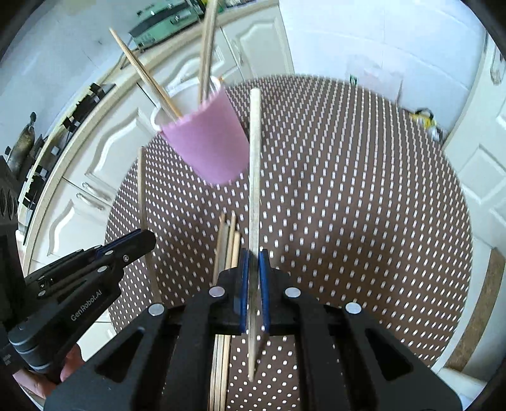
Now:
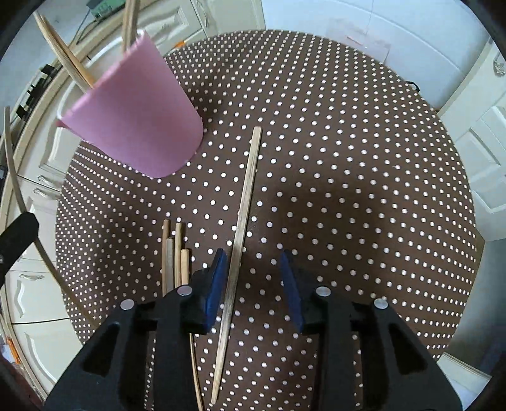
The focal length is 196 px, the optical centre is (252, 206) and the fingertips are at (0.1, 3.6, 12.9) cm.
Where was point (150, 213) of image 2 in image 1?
[211, 210]
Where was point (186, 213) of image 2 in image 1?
[239, 210]
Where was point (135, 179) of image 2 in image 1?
[200, 187]
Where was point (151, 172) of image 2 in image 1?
[215, 179]
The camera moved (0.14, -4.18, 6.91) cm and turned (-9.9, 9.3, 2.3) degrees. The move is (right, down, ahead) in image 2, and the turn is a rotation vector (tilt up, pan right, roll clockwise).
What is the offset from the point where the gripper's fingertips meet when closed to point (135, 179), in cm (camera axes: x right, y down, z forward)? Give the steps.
In image 1: (200, 187)
Lens distortion: too large to triangulate
Depth ~ 17.7 cm
Right of the camera ~ -12.2 cm
Down from the camera ~ -2.8 cm
Offset = (right, down, depth) - fingertips = (-12.2, -2.8, 17.7) - (0.1, 3.6, 12.9) = (-12.3, -6.4, 4.8) cm
Would closing now pinch that exact spot? no
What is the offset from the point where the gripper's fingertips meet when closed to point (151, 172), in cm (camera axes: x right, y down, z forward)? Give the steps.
In image 1: (215, 179)
Lens distortion: too large to triangulate
Depth ~ 16.0 cm
Right of the camera ~ -9.2 cm
Down from the camera ~ -3.1 cm
Offset = (right, down, depth) - fingertips = (-9.2, -3.1, 16.0) - (0.1, 3.6, 12.9) = (-9.3, -6.7, 3.1) cm
Would closing now pinch that exact spot? no
